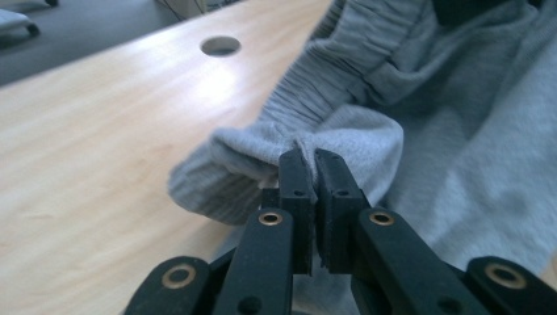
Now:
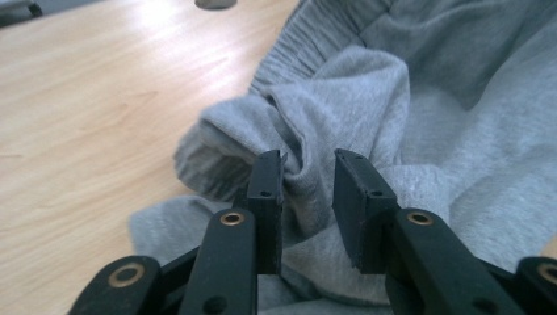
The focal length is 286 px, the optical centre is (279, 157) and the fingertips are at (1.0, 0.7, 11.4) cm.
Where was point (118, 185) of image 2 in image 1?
[143, 245]
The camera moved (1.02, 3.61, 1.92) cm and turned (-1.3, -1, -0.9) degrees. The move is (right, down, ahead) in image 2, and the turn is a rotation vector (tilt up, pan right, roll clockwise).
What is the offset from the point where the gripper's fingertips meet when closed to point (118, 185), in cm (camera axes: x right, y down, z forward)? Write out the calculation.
Same point in image 1: (143, 245)
Lens distortion: small
Corrected for the turn = (143, 245) rotated by (1.3, 1, 0.9) degrees = (149, 235)
Disparity in y = 235 - 185 = 50 px
Pixels from centre = 235 - 157 = 78 px
Depth = (focal length · move down - pixels from centre · move ahead) / disparity = (286 · 3.61 - 78 · 1.92) / 50 = (1032.46 - 149.76) / 50 = 882.7 / 50 = 17.7 cm
Right of the camera = (x - centre x) · depth / focal length = (118 - 279) · 17.7 / 286 = -10.0 cm
Down from the camera = (y - centre y) · depth / focal length = (185 - 157) · 17.7 / 286 = 1.7 cm
Offset = (right, down, depth) - fingertips = (-10.0, 1.7, 17.7) - (1.0, 0.7, 11.4) = (-11.0, 1.0, 6.3) cm
Between the fingers? no
